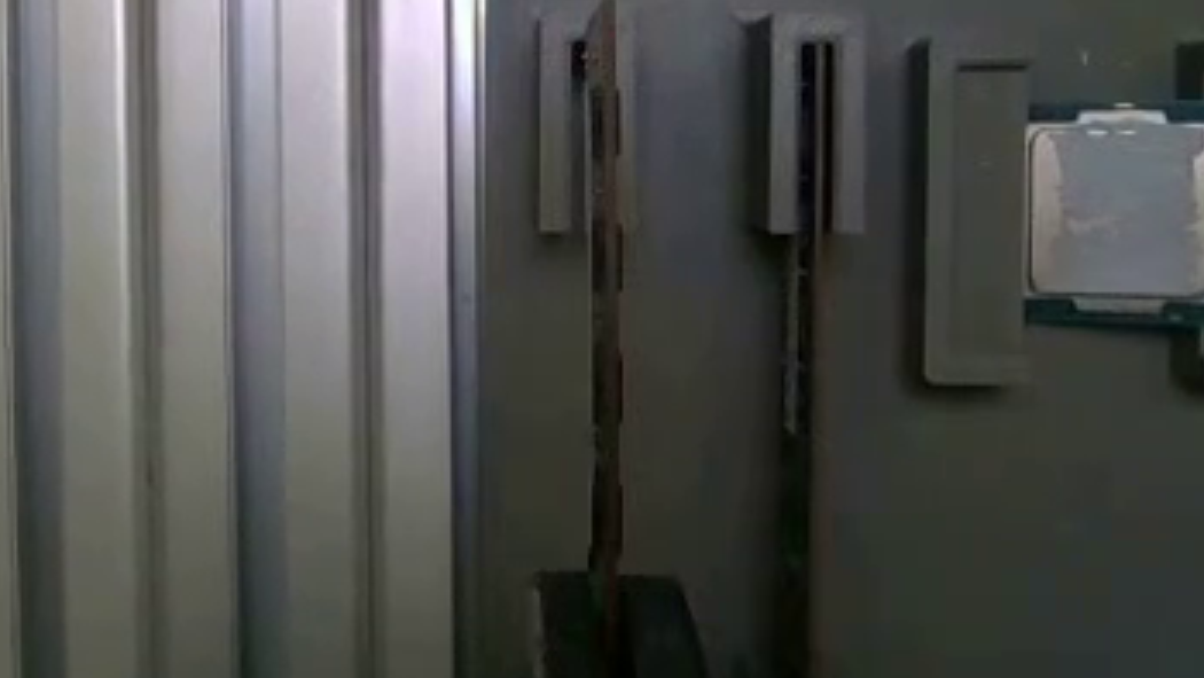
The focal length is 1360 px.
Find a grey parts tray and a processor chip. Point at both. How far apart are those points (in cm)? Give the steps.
Grey parts tray: at (1112, 542), depth ≈ 23.4 cm
Processor chip: at (1130, 184), depth ≈ 22.3 cm
Offset across the image ≈ 6.2 cm
Depth offset = 23.4 − 22.3 = 1.1 cm
Straight-line distance = √(offset across the image² + depth offset²) = √(6.2² + 1.1²) = 6.3 cm
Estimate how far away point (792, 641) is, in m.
0.233
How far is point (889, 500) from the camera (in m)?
0.234
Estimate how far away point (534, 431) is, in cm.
23.5
